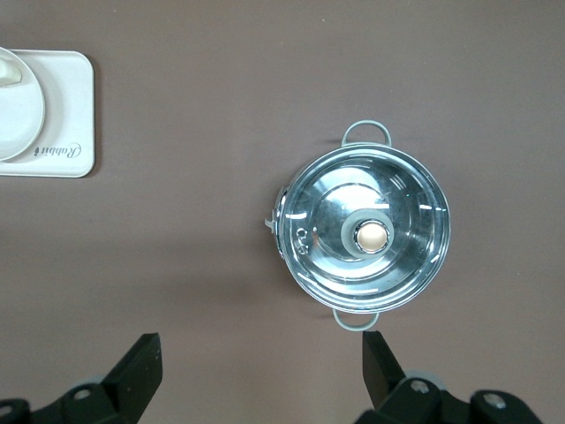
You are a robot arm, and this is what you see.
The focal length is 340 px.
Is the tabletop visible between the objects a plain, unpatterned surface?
Yes, it is plain.

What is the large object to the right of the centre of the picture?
It is a metal cooking pot with a transparent lid.

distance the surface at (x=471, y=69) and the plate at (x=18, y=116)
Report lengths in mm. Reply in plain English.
A string stretched from the surface at (x=471, y=69) to the plate at (x=18, y=116) would measure 811 mm.

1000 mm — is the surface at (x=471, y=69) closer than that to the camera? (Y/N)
Y.

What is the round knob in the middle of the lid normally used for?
It is normally used for lifting the lid and putting it back.

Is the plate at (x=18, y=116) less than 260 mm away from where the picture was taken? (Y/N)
N.

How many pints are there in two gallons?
Sixteen pints.

